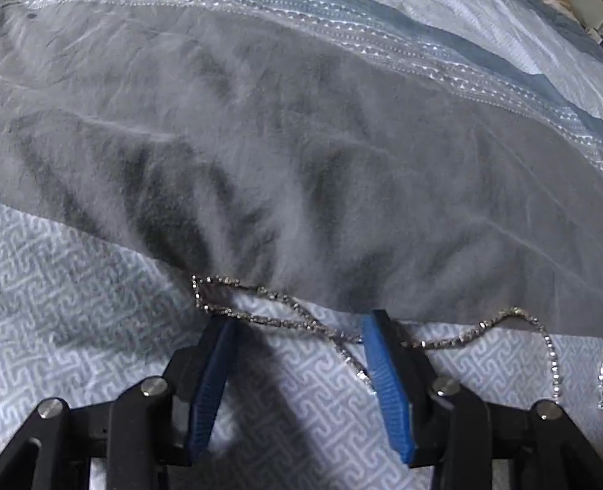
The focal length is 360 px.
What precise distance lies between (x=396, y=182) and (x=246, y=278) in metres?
0.073

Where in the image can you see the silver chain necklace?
(281,319)

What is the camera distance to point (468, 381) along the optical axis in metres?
0.110

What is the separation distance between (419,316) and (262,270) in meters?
0.055

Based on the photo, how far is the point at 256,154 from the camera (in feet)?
0.413

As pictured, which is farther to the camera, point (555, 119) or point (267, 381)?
point (555, 119)

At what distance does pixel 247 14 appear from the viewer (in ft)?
0.573

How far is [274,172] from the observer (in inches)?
4.88

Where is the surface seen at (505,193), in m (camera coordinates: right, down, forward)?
(0.102, -0.024, 0.159)

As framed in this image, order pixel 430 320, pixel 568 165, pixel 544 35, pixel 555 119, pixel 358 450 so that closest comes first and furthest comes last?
pixel 358 450 → pixel 430 320 → pixel 568 165 → pixel 555 119 → pixel 544 35

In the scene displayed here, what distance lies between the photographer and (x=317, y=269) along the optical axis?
114 millimetres

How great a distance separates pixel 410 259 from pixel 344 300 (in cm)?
3.1

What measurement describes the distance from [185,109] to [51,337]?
9.6 centimetres

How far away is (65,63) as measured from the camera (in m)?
0.126

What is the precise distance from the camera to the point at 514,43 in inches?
11.48

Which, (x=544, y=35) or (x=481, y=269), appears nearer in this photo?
(x=481, y=269)

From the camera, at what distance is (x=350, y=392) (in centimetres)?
10.1

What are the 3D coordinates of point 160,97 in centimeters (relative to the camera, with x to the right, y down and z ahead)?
(-5.7, -5.8, 12.8)
